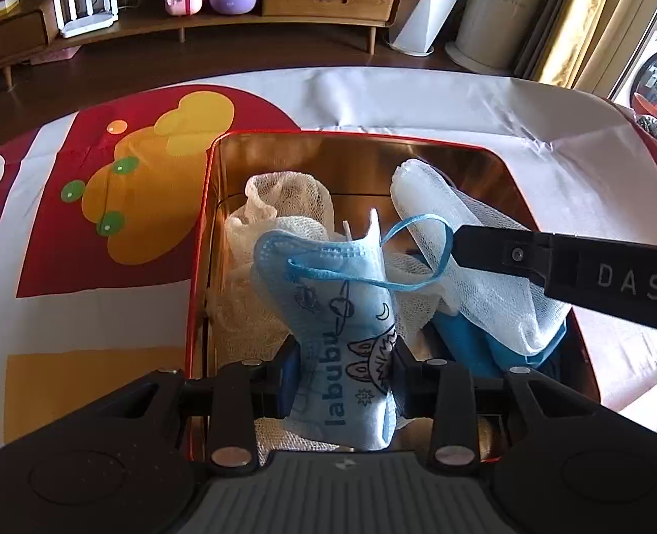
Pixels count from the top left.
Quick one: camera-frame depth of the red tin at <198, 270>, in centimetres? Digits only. 15.0
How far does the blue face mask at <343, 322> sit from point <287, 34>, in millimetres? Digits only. 1591
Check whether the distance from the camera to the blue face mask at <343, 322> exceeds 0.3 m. No
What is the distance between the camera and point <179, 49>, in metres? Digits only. 1.229
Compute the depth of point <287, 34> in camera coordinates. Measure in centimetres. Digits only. 136.5
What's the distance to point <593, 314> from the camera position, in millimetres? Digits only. 242
